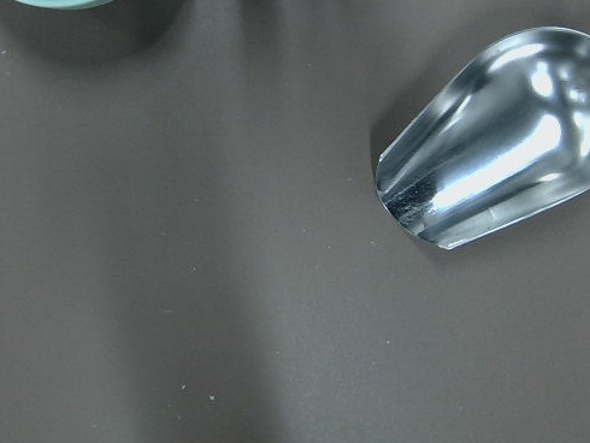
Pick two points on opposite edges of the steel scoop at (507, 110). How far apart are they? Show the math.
Real size ~ 9.6 cm
Edge pixels: (480, 53), (552, 205)
Size in the image = sqrt((552 - 480)**2 + (205 - 53)**2) = 168 px
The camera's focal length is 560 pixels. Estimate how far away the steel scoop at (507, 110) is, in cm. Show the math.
Distance from the camera = focal length * real size / size in the image = 560 * 9.6 / 168 = 32.0 cm
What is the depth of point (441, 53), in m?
0.348
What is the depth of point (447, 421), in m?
0.347
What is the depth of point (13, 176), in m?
0.360
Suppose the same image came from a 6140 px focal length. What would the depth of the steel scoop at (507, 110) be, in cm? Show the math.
Distance from the camera = focal length * real size / size in the image = 6140 * 9.6 / 168 = 350.9 cm
